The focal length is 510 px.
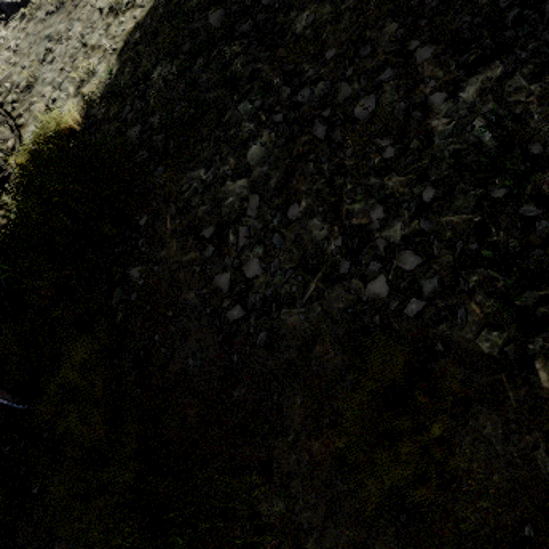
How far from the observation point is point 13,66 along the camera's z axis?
29.0ft

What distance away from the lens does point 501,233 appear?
9.31 feet

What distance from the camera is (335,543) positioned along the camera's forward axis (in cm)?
284

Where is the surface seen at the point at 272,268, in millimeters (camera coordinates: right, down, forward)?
(-1, -50, 3785)

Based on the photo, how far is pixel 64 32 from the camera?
318 inches

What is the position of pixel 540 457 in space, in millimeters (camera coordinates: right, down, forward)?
(1255, 852, 2366)

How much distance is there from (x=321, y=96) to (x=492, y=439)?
9.39ft

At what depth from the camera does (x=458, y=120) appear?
327 centimetres

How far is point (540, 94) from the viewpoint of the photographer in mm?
2979

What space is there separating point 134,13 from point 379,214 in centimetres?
523

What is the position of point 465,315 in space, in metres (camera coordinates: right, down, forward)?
(1.07, 0.22, 2.80)

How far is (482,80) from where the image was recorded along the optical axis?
326cm

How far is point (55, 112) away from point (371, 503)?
6638mm

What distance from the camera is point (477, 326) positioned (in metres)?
2.75

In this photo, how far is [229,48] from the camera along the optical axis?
5221mm
